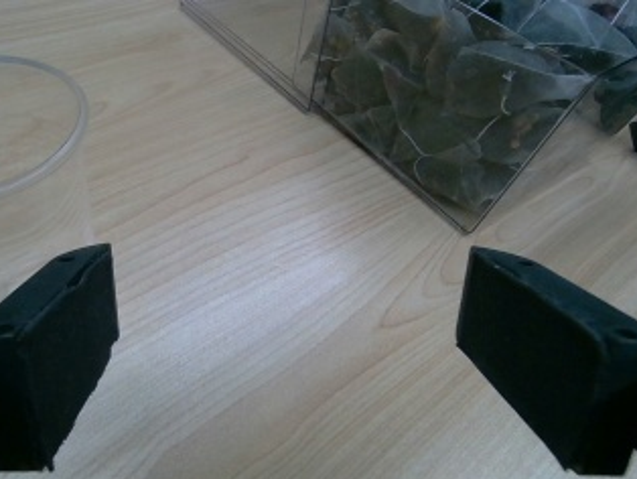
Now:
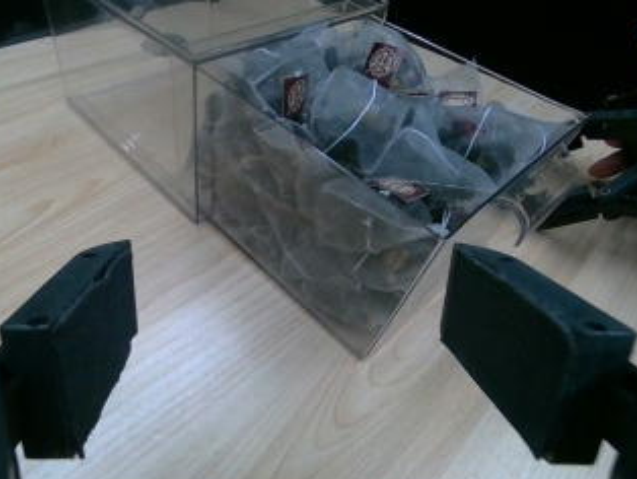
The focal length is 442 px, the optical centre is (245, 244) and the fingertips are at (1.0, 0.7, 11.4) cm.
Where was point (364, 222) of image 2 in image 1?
[504, 77]
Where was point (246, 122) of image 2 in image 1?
out of view
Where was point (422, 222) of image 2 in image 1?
[571, 71]
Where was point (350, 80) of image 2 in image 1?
out of view
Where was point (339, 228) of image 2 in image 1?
[472, 91]
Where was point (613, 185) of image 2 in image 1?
out of view
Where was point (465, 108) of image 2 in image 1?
out of view
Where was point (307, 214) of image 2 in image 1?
[435, 85]
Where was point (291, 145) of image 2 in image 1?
[435, 7]
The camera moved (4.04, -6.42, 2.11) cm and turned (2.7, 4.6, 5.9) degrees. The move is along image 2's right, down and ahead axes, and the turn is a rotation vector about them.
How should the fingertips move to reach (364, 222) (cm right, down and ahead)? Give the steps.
In image 1: (504, 77)
Lens distortion: small
Corrected for the turn = (504, 77) rotated by (-2.7, -4.6, -5.9) degrees = (438, 84)
Shift in y = 84 - 222 = -138 px
Pixels from centre = 84 - 244 = -160 px
Depth = (focal length × move down - pixels from centre × move ahead) / shift = (442 × (-6.42) - (-160) × 2.11) / (-138) = (-2837.64 - (-337.6)) / (-138) = -2500.04 / (-138) = 18.1 cm
Right of the camera = (x - centre x) × depth / focal length = (364 - 245) × 18.1 / 442 = 4.9 cm
Down from the camera = (y - centre y) × depth / focal length = (222 - 244) × 18.1 / 442 = -0.9 cm
From the fingertips = (right, down, depth) - fingertips = (4.9, -0.9, 18.1) - (1.0, 0.7, 11.4) = (3.9, -1.6, 6.7) cm
Would closing now pinch that exact spot? no
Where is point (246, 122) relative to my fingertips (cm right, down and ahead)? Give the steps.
In image 1: out of view, so can't triangulate
Depth by eye ≈ 21.3 cm
Right of the camera = (x - centre x) × depth / focal length = (246 - 245) × 21.3 / 442 = 0.0 cm
Down from the camera = (y - centre y) × depth / focal length = (122 - 244) × 21.3 / 442 = -5.9 cm
From the fingertips = (right, down, depth) - fingertips = (0.0, -5.9, 21.3) - (1.0, 0.7, 11.4) = (-1.0, -6.6, 9.9) cm
Would closing now pinch that exact spot? no
